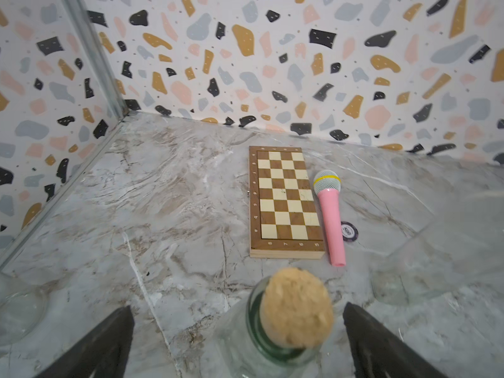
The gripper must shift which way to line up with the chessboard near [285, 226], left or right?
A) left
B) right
B
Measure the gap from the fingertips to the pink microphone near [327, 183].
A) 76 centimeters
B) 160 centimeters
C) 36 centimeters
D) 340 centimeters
C
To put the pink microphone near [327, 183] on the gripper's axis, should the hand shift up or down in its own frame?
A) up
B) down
B
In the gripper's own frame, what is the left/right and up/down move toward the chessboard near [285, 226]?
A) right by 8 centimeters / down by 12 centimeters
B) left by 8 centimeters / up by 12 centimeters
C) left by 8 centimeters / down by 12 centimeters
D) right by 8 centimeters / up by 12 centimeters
A
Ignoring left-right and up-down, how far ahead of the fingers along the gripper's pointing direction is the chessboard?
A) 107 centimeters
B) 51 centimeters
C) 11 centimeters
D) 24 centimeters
D
